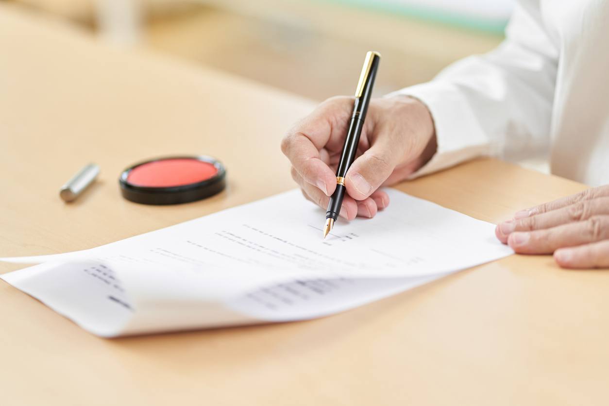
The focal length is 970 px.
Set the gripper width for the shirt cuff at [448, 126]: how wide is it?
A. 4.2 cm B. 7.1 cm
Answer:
B
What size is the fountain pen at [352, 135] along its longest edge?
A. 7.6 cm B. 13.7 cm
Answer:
B
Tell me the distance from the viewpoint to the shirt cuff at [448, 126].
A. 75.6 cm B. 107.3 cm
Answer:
A
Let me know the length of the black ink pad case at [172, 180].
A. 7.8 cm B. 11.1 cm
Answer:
A
